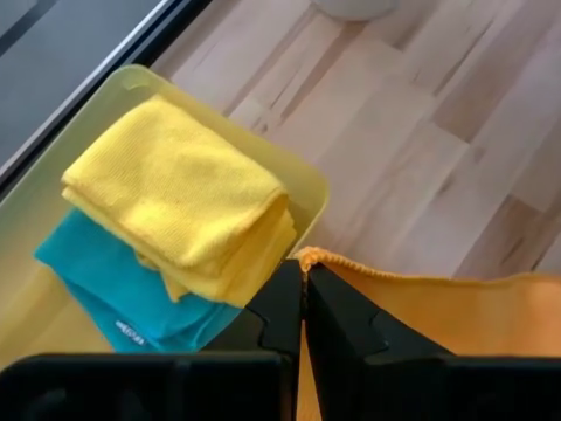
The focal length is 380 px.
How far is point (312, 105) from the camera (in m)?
0.327
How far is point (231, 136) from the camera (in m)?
0.322
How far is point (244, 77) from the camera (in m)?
0.341
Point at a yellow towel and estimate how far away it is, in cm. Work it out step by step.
Location: (186, 199)
Endpoints: (139, 254), (237, 151)
Apparent size = sqrt((237 - 139)^2 + (254 - 151)^2) = 142 px
Physical size: about 9.9 cm
Depth = focal length * physical size / apparent size = 380 * 9.9 / 142 = 26.5 cm
